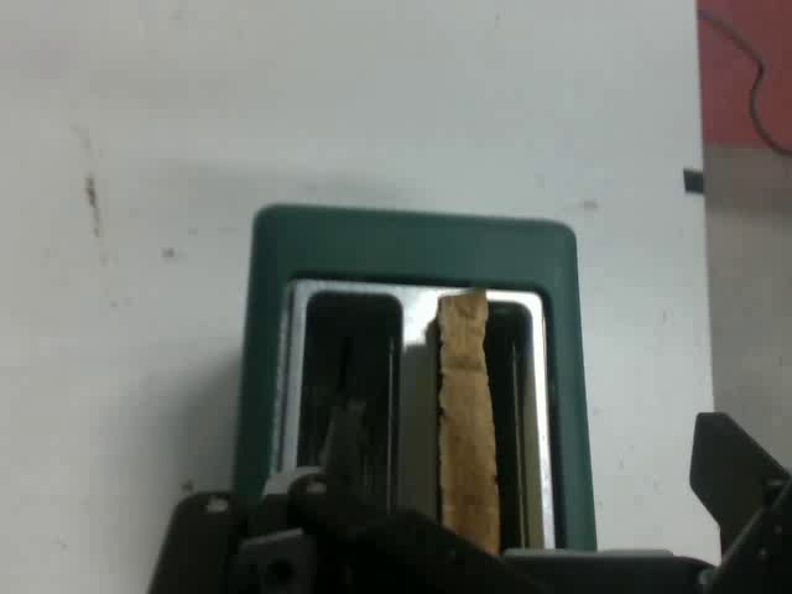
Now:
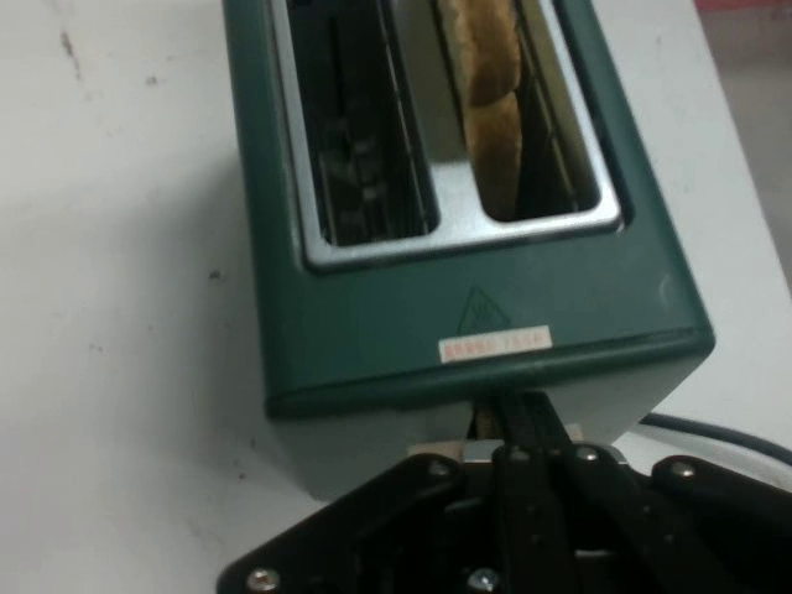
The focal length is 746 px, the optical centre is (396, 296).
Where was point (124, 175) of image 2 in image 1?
[122, 353]
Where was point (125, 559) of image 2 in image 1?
out of view
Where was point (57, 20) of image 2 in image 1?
[86, 162]
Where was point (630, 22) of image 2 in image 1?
[642, 284]
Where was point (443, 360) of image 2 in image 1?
out of view
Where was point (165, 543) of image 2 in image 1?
out of view
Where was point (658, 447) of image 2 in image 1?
out of view
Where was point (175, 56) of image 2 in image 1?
[196, 228]
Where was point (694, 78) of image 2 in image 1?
[690, 359]
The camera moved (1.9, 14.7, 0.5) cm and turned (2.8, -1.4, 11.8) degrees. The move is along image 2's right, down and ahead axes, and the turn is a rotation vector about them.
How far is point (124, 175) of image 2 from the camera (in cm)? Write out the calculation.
Match in image 1: (122, 353)
Lens distortion: small
Without the rotation = (122, 353) rotated by (-2.8, 1.4, -11.8) degrees = (162, 442)
Disparity in y = 442 - 175 = 267 px
Pixels from centre = 442 - 296 = 146 px
Depth = (focal length * move down - pixels from centre * move ahead) / disparity = (746 * 14.7 - 146 * 0.5) / 267 = (10966.2 - 73) / 267 = 10893.2 / 267 = 40.8 cm
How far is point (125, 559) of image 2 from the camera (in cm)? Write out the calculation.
Match in image 1: out of view, so can't triangulate
Depth by eye ≈ 32.9 cm
